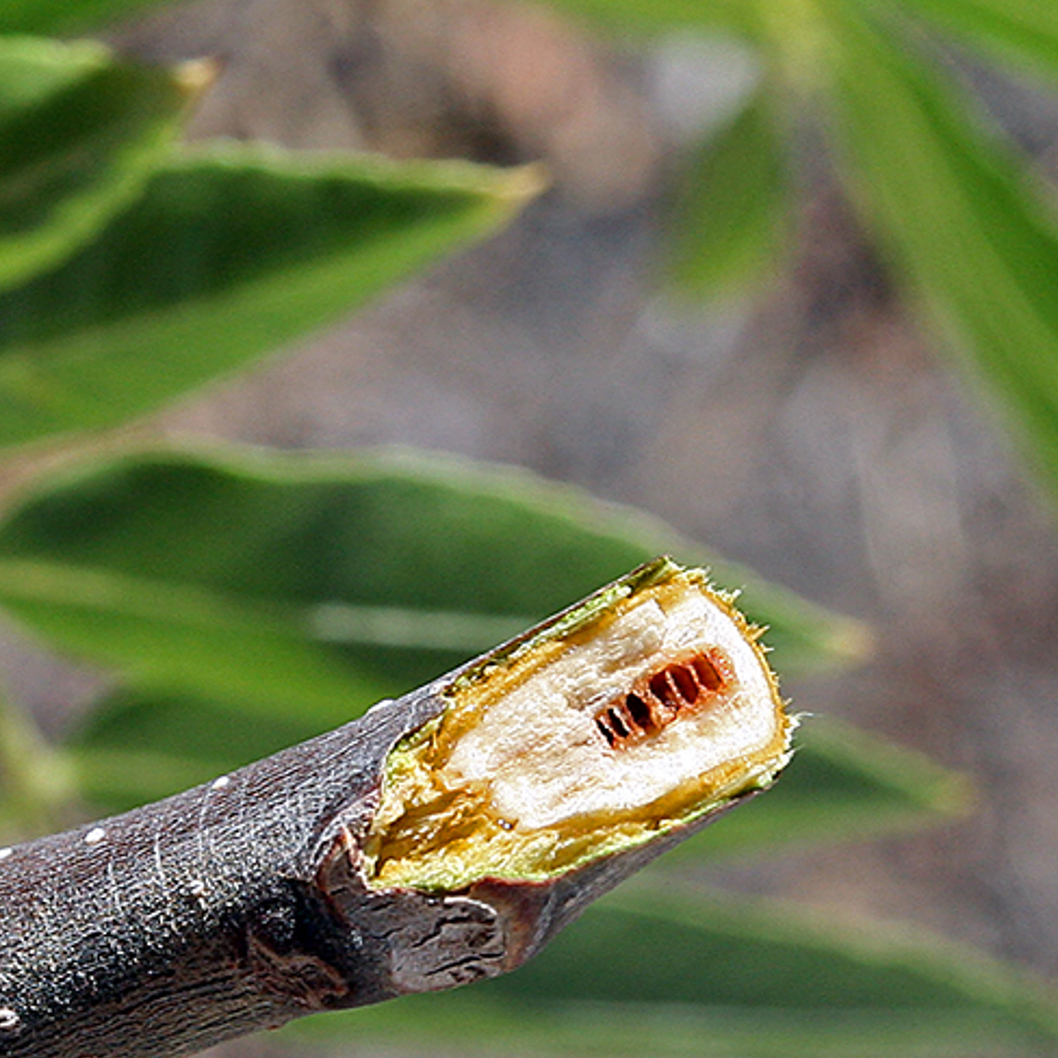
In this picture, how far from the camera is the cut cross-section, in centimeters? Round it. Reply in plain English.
Its depth is about 15 centimeters.
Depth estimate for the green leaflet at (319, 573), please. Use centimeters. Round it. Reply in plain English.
About 23 centimeters.
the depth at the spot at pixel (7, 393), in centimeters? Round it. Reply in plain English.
Somewhere near 23 centimeters.
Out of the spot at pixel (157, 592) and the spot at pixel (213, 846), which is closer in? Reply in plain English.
I'd say the spot at pixel (213, 846).
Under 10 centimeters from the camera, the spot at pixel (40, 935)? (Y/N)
N.
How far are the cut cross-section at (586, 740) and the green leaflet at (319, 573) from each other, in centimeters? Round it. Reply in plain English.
Close to 8 centimeters.
